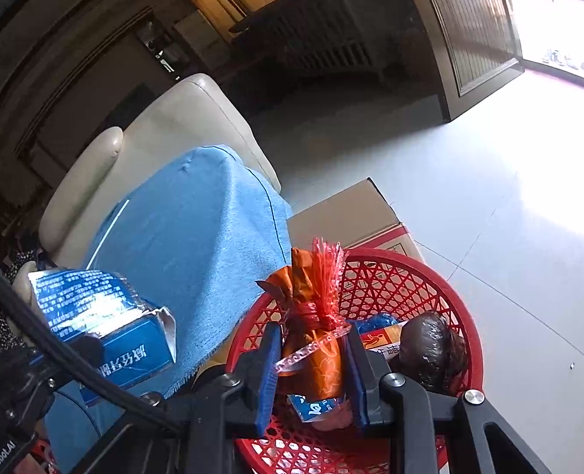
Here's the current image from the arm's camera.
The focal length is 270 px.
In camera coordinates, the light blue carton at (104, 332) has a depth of 111 millimeters.
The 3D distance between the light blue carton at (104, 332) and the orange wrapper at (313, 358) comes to 111 millimeters.
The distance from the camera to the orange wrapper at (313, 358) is 96 millimeters.
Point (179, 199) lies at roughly 476 millimeters from the camera.
